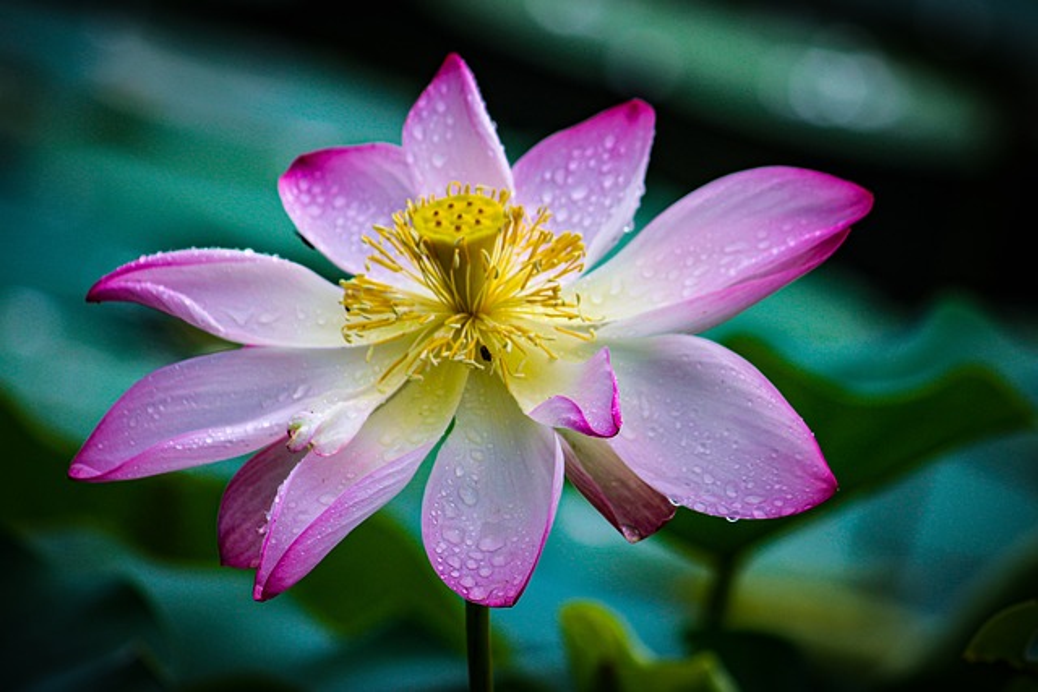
Less than 41 cm between the lens and the yellow stamen @ (467, 284)? Write 1 for yes and 0 for no. 0
Give me the depth of the yellow seed pod @ (459, 219). A rough figure will do. 53 cm
Could you estimate how far the lotus flower @ (479, 347) is from the camera? A rough figure will do. 53 cm
I'm trying to tell which is farther from the camera, pixel (166, 495) or pixel (333, 300). pixel (166, 495)
